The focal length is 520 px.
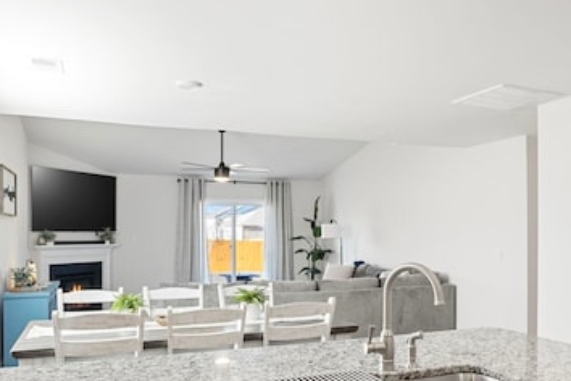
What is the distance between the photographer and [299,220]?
989cm

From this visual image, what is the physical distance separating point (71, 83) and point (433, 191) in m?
4.76

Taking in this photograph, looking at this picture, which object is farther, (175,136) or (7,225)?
(175,136)

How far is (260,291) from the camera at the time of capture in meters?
3.70

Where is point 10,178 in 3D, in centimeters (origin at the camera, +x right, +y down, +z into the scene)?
(-289, -11, 576)

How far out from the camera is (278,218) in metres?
9.70

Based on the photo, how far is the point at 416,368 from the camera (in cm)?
172

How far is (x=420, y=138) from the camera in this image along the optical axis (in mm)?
5389

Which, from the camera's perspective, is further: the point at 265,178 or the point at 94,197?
the point at 265,178

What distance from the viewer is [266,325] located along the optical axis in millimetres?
3116

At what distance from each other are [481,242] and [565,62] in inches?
128

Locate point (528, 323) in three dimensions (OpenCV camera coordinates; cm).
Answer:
(250, 137, 516)

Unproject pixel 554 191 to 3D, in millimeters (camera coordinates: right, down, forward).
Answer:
(2076, 10, 3939)

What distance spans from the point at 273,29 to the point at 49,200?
5638 mm

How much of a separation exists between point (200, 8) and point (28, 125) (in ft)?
17.4

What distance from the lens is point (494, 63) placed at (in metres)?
3.05

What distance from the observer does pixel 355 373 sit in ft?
5.48

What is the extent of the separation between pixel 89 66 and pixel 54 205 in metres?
4.65

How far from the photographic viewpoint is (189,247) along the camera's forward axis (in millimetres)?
9078

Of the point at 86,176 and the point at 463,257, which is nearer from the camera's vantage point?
the point at 463,257

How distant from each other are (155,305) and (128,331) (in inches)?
108

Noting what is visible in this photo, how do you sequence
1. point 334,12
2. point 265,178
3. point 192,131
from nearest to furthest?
point 334,12 → point 192,131 → point 265,178

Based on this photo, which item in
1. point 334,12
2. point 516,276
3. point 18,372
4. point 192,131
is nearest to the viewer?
point 18,372
